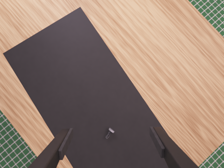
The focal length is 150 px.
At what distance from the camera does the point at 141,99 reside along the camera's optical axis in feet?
1.12

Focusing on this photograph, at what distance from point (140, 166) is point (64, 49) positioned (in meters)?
0.32

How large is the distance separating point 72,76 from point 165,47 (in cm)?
23.6

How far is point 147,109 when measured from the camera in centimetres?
34.0

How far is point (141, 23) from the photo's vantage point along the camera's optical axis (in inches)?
14.28

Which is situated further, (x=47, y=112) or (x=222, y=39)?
(x=222, y=39)

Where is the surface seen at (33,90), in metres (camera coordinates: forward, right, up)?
(0.339, -0.183, -0.014)

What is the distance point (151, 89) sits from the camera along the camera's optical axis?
345 millimetres

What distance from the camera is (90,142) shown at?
1.080 ft

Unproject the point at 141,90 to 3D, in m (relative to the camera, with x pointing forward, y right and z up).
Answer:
(0.345, 0.068, -0.014)

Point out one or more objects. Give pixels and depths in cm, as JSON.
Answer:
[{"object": "bolt", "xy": [110, 132], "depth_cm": 32.3}]

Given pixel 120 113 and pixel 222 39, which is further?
pixel 222 39

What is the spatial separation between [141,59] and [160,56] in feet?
0.15

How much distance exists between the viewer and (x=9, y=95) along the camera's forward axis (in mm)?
337

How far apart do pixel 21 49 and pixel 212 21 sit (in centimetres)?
121.7

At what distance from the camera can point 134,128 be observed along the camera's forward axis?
1.098 feet

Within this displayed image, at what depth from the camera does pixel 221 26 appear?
1.04 meters

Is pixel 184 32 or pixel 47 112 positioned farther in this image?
pixel 184 32
